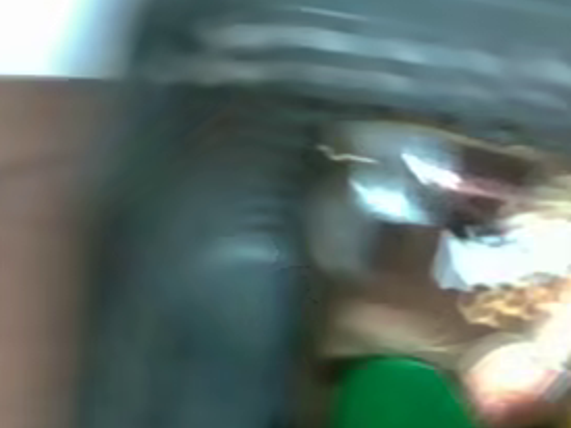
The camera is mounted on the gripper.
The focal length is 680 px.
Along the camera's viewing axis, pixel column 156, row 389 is 40.4 cm out.
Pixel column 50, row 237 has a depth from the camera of 47.4 cm.
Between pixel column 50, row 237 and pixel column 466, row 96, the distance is 30.7 cm.
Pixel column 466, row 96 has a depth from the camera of 31.0 cm.
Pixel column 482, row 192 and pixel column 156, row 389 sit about 22.2 cm from each other.
